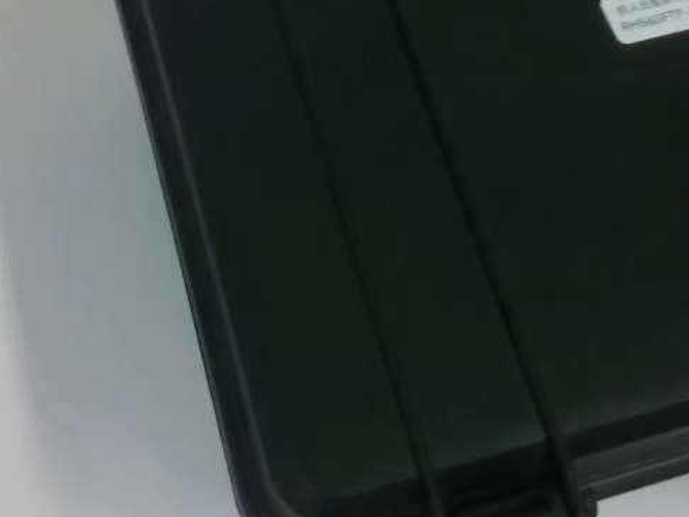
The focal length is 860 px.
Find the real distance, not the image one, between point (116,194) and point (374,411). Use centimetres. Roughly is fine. The distance from point (116,194) to point (374,411) is 17 centimeters.
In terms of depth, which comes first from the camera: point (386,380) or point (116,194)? Looking at point (386,380) and point (116,194), what sits nearer the lens is point (386,380).
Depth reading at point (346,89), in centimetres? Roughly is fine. From where the picture was taken, point (346,89) is about 21 centimeters away.
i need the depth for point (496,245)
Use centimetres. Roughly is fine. The range from the camera to point (496,245) is 20 centimeters.
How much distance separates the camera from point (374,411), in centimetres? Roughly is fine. The depth of point (374,411) is 18 centimeters.
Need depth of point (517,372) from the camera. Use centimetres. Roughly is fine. Point (517,372) sits 19 centimeters from the camera.
